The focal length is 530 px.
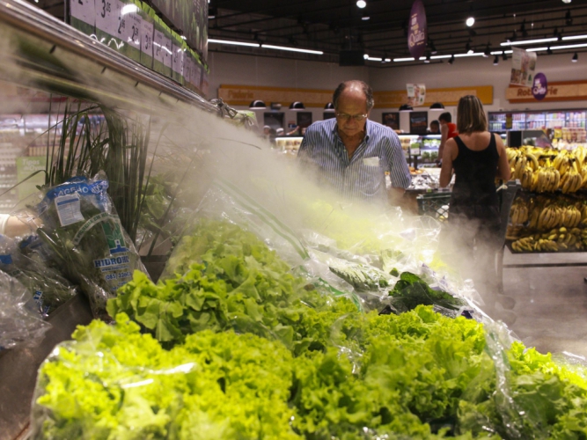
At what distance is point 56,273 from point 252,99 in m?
18.3

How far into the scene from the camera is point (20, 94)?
8.14 feet

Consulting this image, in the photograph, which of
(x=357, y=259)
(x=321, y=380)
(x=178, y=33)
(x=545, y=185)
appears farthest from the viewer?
(x=545, y=185)

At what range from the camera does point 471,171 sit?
5076mm

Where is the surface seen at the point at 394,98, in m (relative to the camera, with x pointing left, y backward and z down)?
(-4.34, -22.54, -5.23)

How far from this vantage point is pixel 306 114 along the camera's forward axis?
1915 cm

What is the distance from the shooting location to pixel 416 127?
17.0m

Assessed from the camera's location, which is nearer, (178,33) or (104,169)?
(104,169)

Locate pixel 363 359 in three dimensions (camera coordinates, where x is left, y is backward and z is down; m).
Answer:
(-0.16, -1.20, 0.32)

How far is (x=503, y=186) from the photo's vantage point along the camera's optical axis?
5475 millimetres

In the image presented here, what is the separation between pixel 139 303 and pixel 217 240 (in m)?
0.56

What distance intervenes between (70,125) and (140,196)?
16.0 inches

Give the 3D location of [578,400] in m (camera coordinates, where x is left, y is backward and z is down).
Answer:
(-0.61, -1.12, 0.39)

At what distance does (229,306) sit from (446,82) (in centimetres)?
2185

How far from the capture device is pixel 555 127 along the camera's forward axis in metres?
18.2

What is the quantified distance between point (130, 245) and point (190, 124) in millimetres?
866

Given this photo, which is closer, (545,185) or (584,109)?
(545,185)

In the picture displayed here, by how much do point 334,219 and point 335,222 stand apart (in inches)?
0.7

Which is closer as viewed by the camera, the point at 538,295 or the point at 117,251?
the point at 117,251

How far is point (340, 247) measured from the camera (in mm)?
2538

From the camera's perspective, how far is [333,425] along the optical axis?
3.19ft

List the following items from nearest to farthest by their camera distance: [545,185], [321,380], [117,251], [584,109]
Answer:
[321,380]
[117,251]
[545,185]
[584,109]

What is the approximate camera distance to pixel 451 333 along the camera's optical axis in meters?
1.36
